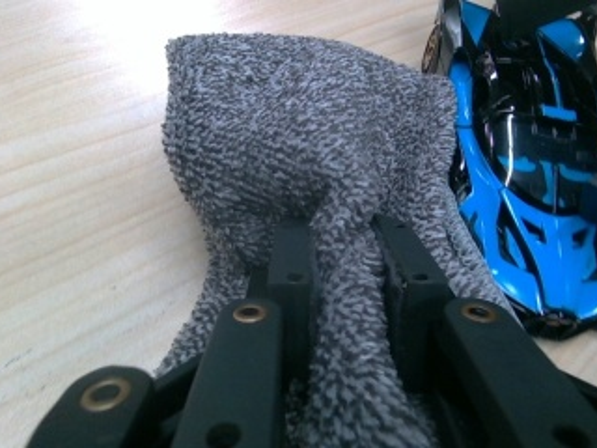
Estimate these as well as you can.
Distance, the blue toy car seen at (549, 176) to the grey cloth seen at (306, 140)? 3.4 inches
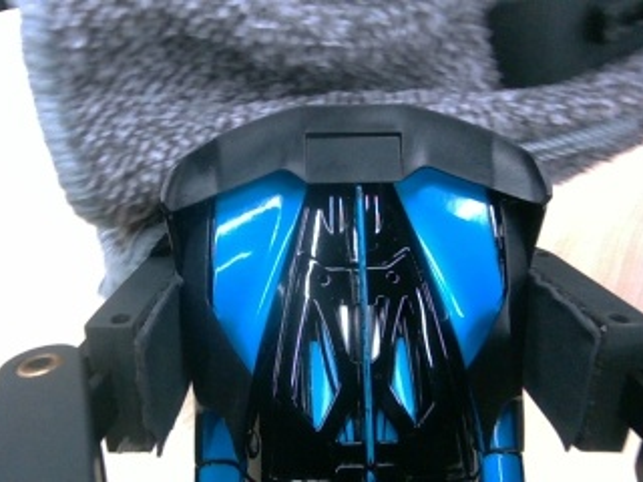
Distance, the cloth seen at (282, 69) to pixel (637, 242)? 10.2 inches
